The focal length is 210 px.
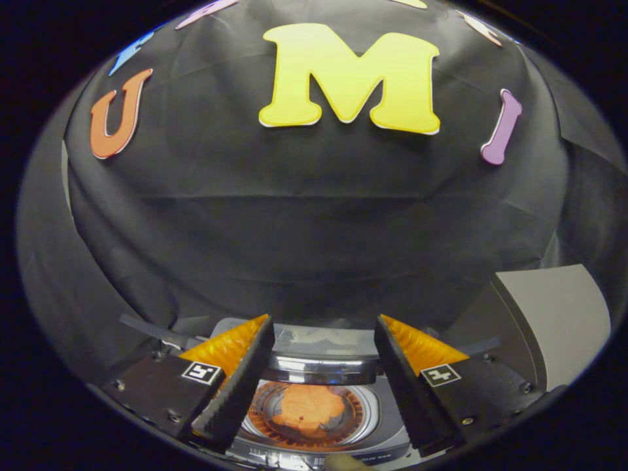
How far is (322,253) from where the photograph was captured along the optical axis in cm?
56.0

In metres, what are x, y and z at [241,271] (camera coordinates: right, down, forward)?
(-0.224, 0.123, 0.609)

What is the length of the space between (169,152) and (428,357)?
0.590 metres

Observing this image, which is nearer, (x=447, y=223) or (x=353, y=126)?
(x=353, y=126)

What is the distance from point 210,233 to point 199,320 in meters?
0.628

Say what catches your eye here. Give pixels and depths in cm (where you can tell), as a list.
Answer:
- grey box-like panel [550,317]
- small washing machine [386,437]
- lid [318,345]
- black cloth wall [324,229]: 51.2 cm

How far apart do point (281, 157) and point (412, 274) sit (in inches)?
21.60

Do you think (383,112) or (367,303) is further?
(367,303)

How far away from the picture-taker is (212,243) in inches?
21.33

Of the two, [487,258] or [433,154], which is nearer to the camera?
[433,154]

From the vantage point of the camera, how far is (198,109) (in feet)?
1.047

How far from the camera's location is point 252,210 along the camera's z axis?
0.480m

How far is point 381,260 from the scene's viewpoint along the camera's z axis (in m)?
0.578

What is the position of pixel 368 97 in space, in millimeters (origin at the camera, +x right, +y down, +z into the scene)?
(98, -307, 312)

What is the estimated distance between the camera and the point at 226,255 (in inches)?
22.48

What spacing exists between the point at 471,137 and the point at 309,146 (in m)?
0.396

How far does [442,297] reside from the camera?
2.313ft

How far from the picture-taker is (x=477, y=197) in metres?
0.448
